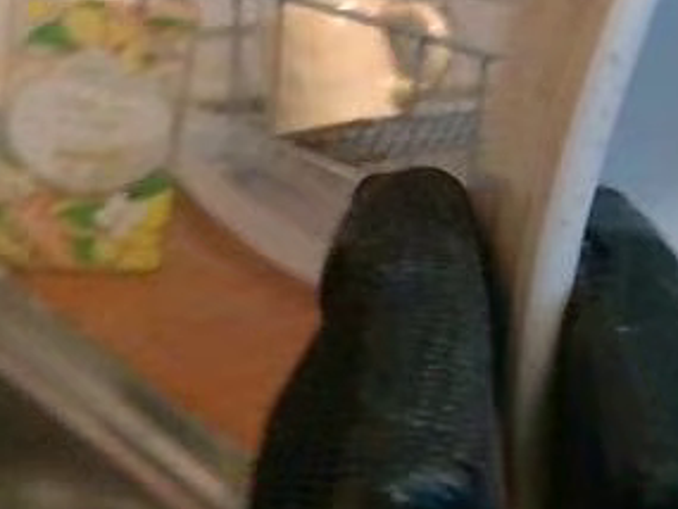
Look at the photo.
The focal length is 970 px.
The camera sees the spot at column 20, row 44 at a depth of 14.8 in.
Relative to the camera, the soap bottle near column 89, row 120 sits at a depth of 15.4 in.
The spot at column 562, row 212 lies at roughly 2.6 in from the camera.
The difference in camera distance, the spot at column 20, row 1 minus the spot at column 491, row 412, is 12.2 in.
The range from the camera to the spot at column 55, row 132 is 15.3 in.
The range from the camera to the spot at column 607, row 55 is 2.3 in.
